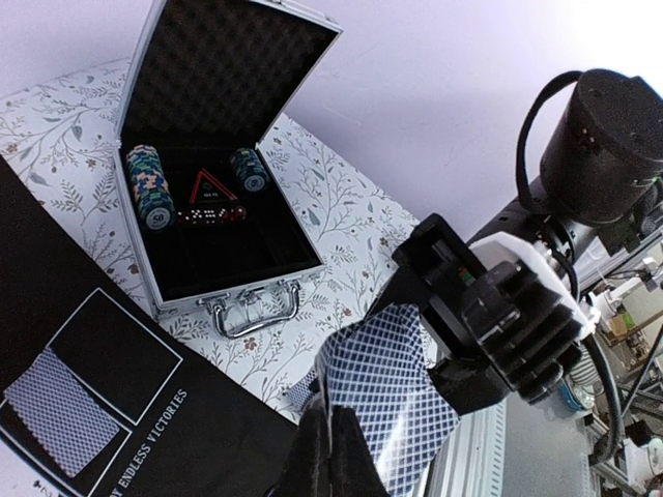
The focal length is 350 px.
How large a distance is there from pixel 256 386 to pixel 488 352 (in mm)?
278

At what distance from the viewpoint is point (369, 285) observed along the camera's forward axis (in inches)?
19.29

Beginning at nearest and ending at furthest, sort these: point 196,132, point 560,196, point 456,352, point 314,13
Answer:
point 560,196
point 456,352
point 314,13
point 196,132

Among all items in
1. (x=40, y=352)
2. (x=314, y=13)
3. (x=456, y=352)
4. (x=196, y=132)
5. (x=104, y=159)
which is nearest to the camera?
(x=456, y=352)

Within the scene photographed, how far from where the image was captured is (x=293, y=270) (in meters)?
0.38

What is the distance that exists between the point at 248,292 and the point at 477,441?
1.232 ft

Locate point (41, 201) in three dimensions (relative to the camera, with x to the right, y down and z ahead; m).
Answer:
(-0.296, -0.044, 0.281)

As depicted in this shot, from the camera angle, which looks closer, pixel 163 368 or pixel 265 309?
pixel 163 368

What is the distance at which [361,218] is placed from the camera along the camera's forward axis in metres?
0.58

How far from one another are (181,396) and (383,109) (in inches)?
23.81

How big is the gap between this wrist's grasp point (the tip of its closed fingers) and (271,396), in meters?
0.24

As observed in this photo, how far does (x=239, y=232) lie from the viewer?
40.3cm

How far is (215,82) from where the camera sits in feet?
1.15

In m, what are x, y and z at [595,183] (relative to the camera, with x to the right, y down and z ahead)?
(0.119, -0.027, 0.125)

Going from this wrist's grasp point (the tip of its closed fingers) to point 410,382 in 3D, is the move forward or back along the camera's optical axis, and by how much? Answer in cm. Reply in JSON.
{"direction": "forward", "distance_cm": 3.5}

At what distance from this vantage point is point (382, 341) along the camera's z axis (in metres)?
0.13

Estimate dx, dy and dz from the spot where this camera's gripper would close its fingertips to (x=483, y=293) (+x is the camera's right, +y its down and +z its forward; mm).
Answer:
(40, -39, -8)

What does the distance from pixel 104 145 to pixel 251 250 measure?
0.764 ft

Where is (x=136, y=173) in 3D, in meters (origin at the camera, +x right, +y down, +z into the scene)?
(-0.202, -0.074, 0.329)

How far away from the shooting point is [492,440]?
431 millimetres

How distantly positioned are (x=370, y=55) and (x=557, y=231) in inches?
22.17

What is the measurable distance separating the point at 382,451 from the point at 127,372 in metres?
0.22

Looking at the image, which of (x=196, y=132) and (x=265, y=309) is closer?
(x=265, y=309)

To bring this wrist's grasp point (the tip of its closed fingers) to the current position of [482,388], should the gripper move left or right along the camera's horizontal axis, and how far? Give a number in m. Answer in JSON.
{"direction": "right", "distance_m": 0.072}

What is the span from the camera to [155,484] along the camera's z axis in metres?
0.20

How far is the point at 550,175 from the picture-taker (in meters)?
0.15

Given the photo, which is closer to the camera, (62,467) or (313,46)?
(62,467)
